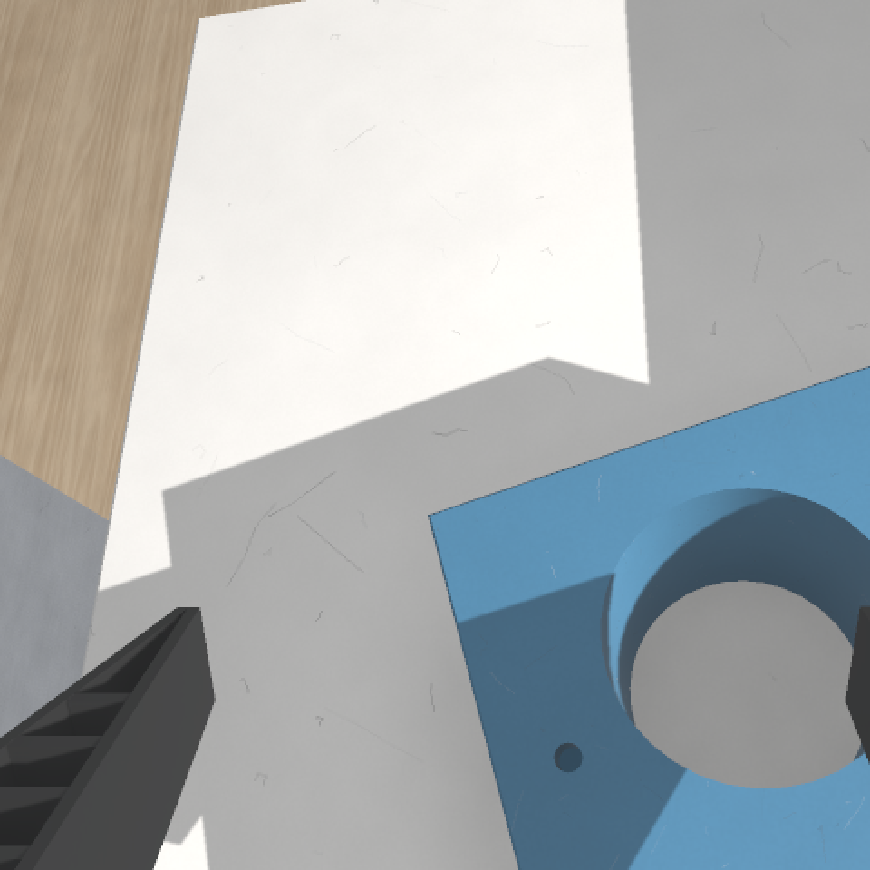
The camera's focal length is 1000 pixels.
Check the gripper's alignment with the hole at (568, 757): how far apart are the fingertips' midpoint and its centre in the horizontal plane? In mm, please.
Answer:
12
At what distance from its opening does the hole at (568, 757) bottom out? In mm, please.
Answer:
6
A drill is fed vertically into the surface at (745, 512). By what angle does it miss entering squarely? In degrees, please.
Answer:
90
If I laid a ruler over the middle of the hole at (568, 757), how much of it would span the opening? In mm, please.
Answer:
5
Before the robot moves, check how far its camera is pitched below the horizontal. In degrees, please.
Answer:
61
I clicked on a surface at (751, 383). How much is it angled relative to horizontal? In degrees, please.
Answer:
0
